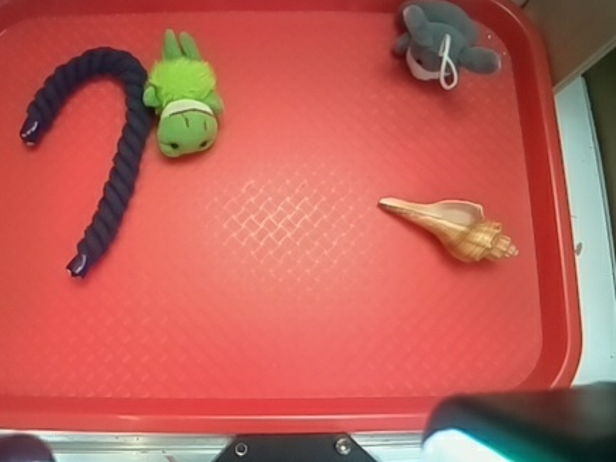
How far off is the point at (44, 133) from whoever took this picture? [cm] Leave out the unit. 28.5
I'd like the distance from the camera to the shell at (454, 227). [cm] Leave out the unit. 29.2
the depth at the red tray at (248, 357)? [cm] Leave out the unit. 27.6
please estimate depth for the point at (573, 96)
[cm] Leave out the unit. 35.5
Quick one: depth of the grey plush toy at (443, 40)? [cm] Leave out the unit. 29.8
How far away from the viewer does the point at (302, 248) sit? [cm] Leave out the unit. 29.5
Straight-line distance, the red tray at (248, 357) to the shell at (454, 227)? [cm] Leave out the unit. 14.7
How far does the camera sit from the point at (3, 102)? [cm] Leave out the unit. 28.7
